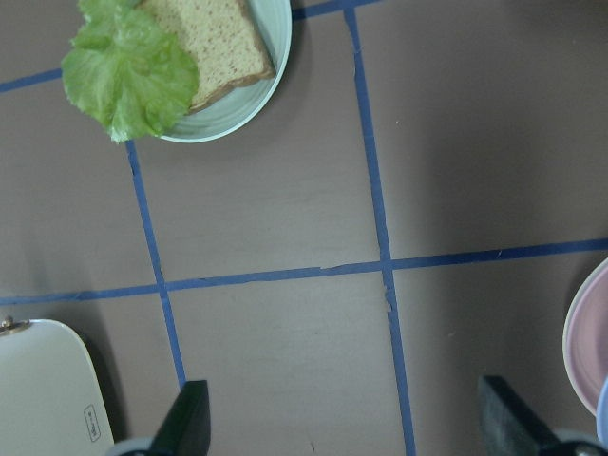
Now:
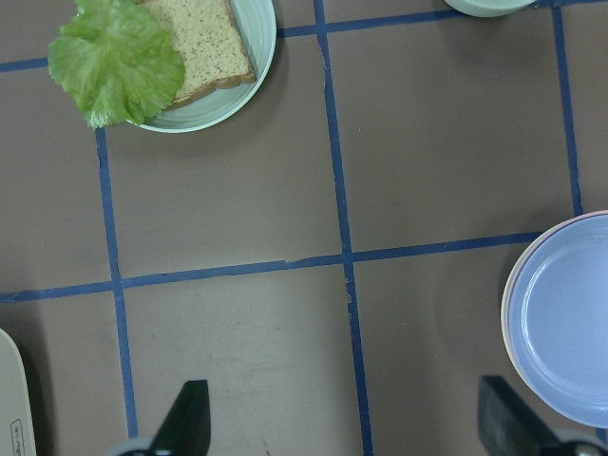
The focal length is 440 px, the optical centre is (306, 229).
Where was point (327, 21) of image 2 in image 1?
out of view
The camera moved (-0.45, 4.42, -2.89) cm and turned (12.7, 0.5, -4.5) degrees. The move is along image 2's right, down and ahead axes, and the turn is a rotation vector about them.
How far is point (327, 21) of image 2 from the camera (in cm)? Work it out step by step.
In image 1: out of view, so can't triangulate
Depth ≈ 46.3 cm
